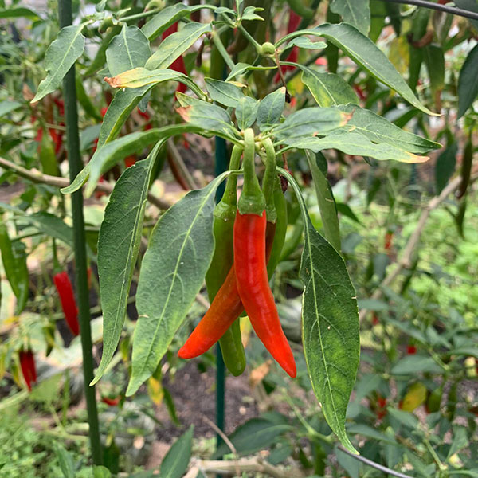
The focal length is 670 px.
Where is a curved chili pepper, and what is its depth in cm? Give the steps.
Position in the image: (225, 265)
Edges: (234, 146), (234, 375)
Span in pixels = 375 - 146 = 229 px
Actual span ~ 10.1 cm
Depth = focal length * actual span / span in pixels = 670 * 10.1 / 229 = 29.6 cm
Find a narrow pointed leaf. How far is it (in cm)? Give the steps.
Position in the image: (329, 323)
Edges: (284, 170), (350, 450)
Span in pixels = sqrt((350 - 284)**2 + (450 - 170)**2) = 288 px
Actual span ~ 11.4 cm
Depth = focal length * actual span / span in pixels = 670 * 11.4 / 288 = 26.5 cm
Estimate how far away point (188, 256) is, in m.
0.25
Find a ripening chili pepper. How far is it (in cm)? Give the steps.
Position in the image: (256, 262)
Edges: (246, 131), (289, 374)
Span in pixels = sqrt((289 - 246)**2 + (374 - 131)**2) = 247 px
Actual span ~ 10.0 cm
Depth = focal length * actual span / span in pixels = 670 * 10.0 / 247 = 27.1 cm
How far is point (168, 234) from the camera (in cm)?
25.3
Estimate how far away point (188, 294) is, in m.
0.24
